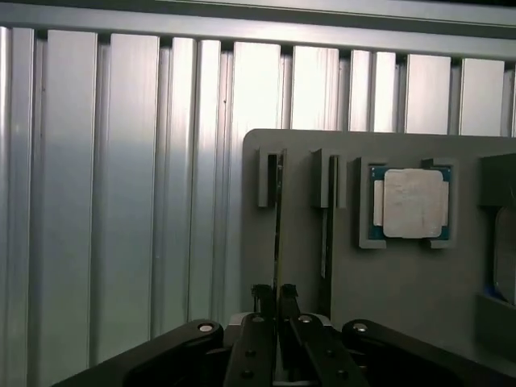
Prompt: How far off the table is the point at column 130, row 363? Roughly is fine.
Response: 13 cm

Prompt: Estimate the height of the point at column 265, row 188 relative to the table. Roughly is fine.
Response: 3 cm

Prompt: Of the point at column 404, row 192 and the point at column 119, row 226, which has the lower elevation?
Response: the point at column 119, row 226

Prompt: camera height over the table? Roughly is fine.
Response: 21 cm

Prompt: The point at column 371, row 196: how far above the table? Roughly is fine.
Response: 2 cm

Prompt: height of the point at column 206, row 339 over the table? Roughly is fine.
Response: 11 cm

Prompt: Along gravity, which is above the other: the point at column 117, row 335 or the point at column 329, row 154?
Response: the point at column 329, row 154

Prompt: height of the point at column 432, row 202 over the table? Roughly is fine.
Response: 2 cm

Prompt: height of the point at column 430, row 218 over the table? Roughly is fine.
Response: 2 cm

